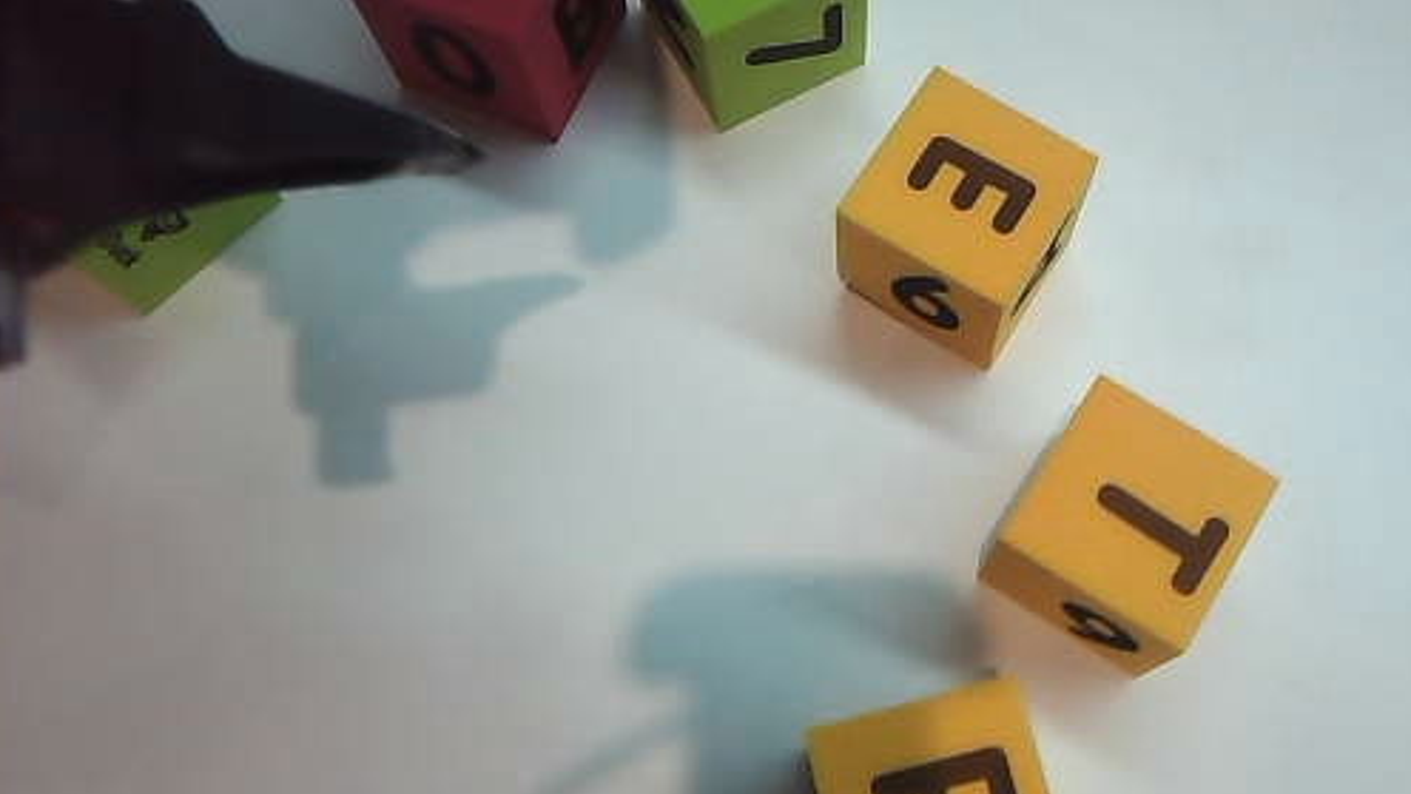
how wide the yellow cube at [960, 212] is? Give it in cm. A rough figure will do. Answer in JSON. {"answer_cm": 5}
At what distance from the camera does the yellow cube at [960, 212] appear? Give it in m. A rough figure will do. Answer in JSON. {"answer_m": 0.33}
